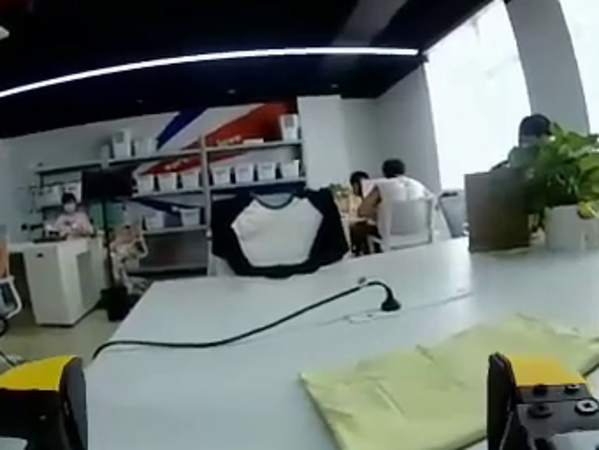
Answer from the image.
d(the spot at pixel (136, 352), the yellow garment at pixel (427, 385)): 1.5 ft
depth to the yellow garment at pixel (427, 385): 1.2 ft
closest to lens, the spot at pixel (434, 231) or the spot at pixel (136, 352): the spot at pixel (136, 352)
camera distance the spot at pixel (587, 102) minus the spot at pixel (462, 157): -6.0 ft
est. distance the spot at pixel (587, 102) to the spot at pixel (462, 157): 6.1 ft
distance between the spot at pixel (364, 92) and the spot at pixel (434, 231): 11.1 ft
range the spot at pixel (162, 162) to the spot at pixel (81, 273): 7.8 ft
